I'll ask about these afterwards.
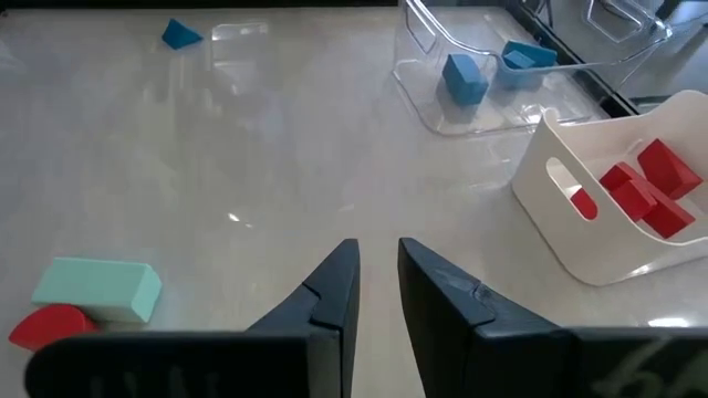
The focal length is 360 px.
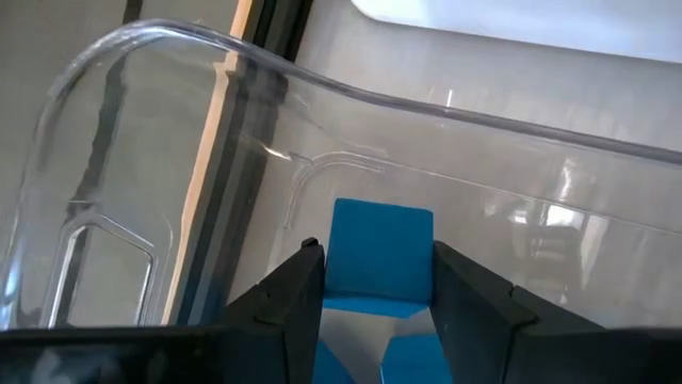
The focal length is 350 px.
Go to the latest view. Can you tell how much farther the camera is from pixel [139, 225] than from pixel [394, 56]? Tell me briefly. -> Looks like 0.05 metres.
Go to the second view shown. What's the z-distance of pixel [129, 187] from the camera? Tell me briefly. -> 0.21 metres.
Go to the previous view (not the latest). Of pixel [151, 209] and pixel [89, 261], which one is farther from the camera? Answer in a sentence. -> Pixel [151, 209] is further away.
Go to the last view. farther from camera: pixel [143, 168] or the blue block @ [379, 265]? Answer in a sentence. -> Pixel [143, 168] is more distant.
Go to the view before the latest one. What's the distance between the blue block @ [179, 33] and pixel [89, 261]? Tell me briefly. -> Estimated: 0.32 metres.
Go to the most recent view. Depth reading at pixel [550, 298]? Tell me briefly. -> 0.15 metres.
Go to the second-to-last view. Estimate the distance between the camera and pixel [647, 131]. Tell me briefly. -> Estimated at 0.36 metres.
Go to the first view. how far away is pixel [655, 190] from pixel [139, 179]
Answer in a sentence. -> The distance is about 0.46 metres.
